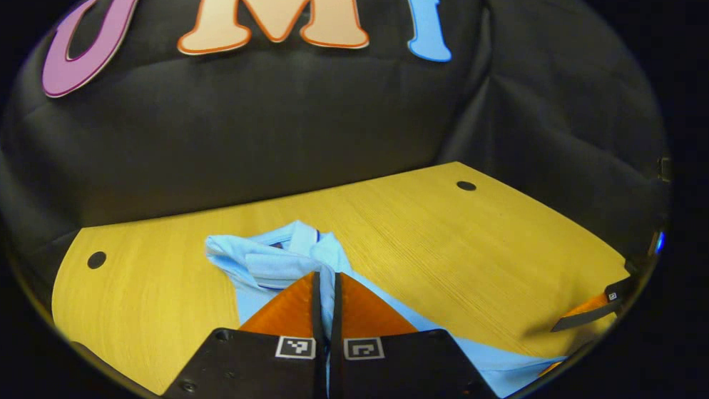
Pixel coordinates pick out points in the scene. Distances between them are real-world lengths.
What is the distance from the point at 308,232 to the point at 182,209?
0.845 feet

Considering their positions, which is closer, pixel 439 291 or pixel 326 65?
pixel 439 291

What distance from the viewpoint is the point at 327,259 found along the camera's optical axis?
0.932 ft

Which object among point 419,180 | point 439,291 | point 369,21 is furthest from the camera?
point 419,180

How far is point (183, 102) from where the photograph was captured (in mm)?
249

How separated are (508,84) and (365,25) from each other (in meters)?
0.485

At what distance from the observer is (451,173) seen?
1.833 feet

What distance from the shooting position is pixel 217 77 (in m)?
0.256

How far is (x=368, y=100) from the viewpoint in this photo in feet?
1.301

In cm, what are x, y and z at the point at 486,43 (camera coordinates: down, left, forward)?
(-52.2, -42.7, 44.8)

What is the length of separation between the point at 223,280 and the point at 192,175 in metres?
0.216

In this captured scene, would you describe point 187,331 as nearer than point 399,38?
Yes

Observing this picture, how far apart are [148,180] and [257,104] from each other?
0.254 meters

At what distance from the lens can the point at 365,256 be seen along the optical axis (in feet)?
1.003

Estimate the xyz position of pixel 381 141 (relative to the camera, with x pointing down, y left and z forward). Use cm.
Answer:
(-13.7, -5.8, 46.5)

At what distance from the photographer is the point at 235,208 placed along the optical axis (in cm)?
39.2

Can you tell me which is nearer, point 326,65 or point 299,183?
point 326,65

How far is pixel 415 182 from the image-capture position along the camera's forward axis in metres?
0.508

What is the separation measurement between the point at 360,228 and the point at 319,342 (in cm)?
28.8

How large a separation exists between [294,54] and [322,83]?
0.077 metres

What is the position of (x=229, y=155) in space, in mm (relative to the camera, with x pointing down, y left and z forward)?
(-81, 210, 336)

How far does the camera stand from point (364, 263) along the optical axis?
0.962 feet

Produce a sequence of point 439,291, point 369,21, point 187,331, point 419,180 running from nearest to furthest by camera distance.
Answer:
point 187,331 < point 439,291 < point 369,21 < point 419,180
